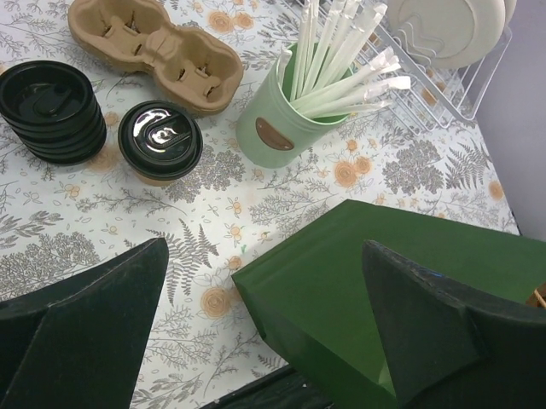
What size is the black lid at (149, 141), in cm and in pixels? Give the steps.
Physical span ≈ 8.7 cm
Edge pixels: (119, 141), (201, 141)
Span in pixels = 201 − 119 = 82 px
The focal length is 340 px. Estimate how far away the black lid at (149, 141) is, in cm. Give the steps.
Depth = focal length × physical span / span in pixels = 340 × 8.7 / 82 = 36.1 cm
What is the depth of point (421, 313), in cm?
9.2
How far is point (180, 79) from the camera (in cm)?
46.0
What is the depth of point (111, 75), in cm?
44.8
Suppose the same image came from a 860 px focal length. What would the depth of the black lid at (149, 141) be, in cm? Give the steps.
Depth = focal length × physical span / span in pixels = 860 × 8.7 / 82 = 91.2 cm
